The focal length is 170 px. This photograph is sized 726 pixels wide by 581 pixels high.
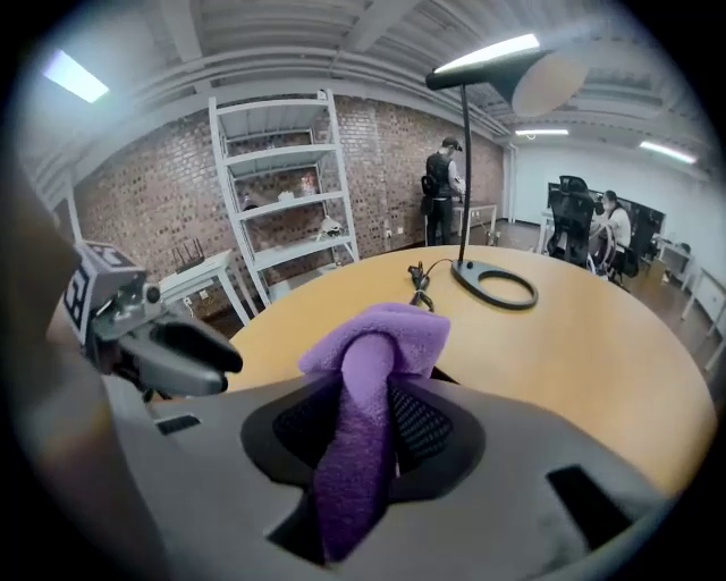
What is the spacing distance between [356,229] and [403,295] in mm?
2001

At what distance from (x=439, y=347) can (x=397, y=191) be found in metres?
2.589

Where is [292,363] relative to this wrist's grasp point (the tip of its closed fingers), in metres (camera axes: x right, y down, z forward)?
(-0.091, 0.053, 0.106)

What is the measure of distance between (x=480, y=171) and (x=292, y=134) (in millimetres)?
3741

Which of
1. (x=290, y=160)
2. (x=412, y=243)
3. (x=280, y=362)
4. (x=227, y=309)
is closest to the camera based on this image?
(x=280, y=362)

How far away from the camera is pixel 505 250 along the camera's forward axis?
453mm

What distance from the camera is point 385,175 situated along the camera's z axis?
206.0 cm

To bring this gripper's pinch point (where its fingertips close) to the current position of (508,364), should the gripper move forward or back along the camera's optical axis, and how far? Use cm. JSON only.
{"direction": "forward", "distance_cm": 5.2}

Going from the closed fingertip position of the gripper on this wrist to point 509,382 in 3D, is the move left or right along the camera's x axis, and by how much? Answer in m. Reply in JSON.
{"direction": "right", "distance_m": 0.169}

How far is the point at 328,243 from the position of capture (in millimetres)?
1448

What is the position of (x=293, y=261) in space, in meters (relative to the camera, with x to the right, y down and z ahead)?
(-0.826, -0.288, 1.904)

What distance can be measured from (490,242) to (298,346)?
316.9 centimetres

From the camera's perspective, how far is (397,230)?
97.46 inches

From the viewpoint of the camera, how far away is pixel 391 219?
2360 mm

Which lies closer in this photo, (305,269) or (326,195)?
(326,195)

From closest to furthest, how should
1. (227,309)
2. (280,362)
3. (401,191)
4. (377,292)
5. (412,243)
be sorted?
1. (280,362)
2. (377,292)
3. (227,309)
4. (401,191)
5. (412,243)

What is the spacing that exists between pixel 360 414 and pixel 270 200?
2.017 meters

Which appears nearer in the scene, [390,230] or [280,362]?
[280,362]

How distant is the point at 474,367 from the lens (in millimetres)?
170

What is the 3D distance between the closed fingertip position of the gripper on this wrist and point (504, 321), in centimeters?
25.0

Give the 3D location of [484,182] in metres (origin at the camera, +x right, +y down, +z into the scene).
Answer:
(2.765, -2.376, 3.057)

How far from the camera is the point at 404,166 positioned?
2131 mm

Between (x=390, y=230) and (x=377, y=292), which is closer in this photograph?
(x=377, y=292)

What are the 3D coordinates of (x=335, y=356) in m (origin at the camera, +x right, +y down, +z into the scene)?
(-0.017, 0.042, 0.096)

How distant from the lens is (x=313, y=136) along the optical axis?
146.9cm

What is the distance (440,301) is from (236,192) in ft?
6.574

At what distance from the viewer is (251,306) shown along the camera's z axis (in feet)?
5.080
